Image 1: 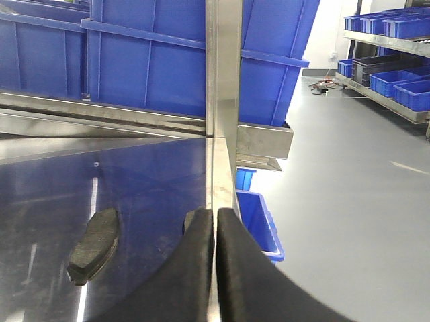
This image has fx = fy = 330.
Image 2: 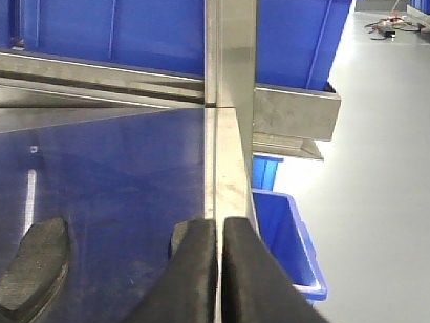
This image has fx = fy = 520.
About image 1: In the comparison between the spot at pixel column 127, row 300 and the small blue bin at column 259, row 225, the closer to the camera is the spot at pixel column 127, row 300.
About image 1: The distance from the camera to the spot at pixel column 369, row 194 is 194.2 centimetres.
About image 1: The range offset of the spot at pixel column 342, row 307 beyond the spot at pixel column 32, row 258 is 91.2 centimetres.
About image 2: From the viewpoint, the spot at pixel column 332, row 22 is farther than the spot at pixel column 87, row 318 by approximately 36.6 centimetres.
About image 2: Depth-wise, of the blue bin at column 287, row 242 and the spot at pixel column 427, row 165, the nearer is the blue bin at column 287, row 242.
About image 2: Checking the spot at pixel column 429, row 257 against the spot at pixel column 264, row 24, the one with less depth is the spot at pixel column 264, row 24.
